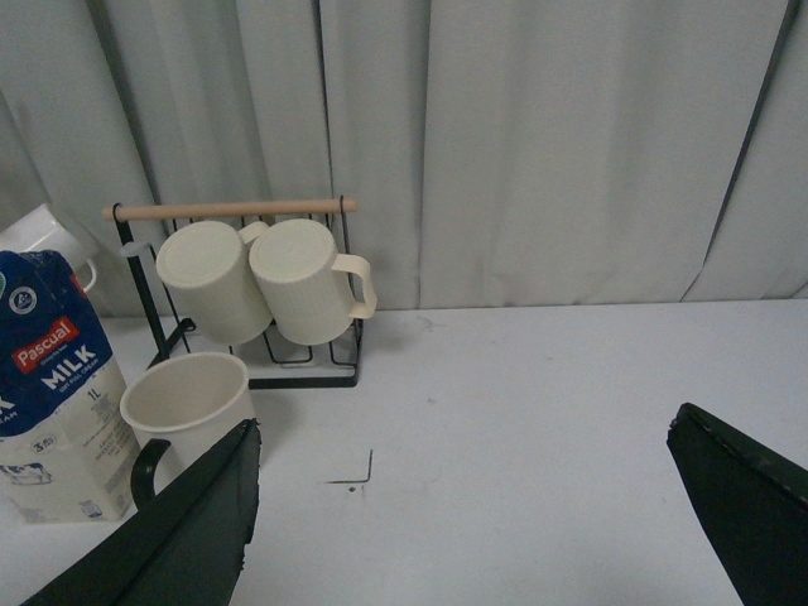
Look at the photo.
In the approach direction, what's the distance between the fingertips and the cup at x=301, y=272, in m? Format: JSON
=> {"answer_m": 0.304}
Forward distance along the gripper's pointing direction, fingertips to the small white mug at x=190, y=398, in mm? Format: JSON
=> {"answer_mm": 264}
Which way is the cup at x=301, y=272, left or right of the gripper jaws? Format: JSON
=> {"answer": "left"}
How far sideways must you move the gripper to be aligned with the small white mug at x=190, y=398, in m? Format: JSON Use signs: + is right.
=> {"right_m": -0.197}
